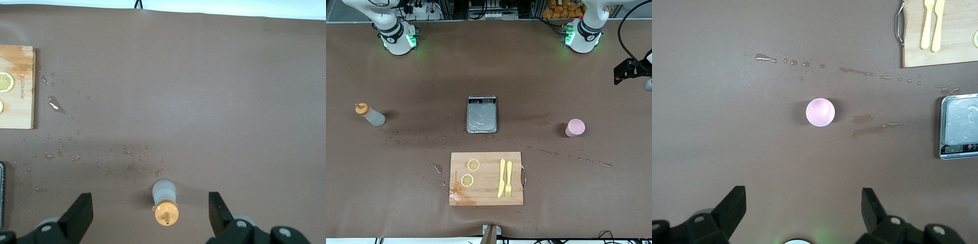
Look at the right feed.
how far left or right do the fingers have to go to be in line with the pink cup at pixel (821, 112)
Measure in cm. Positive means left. -2.4
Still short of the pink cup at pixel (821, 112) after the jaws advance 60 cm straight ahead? nope
